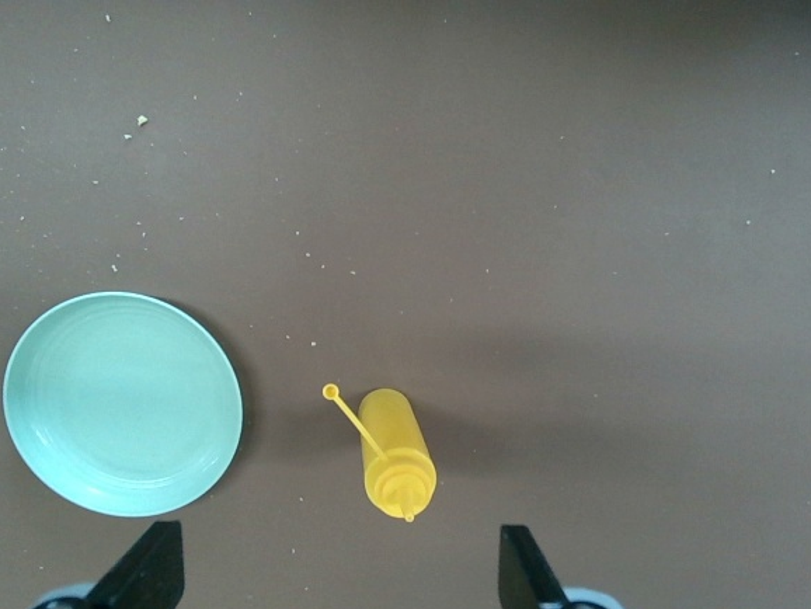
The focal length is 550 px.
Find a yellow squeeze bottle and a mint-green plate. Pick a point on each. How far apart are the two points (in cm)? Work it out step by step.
Yellow squeeze bottle: at (399, 469), depth: about 34.3 cm
Mint-green plate: at (124, 396), depth: about 47.3 cm
Offset in the image plane: about 23.9 cm
Depth offset = 47.3 - 34.3 = 13.0 cm
Distance = sqrt(offset in the image plane^2 + depth offset^2) = sqrt(23.9^2 + 13.0^2) = 27.2 cm
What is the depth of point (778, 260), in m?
0.480
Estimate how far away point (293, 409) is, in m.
0.487
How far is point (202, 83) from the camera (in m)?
0.431
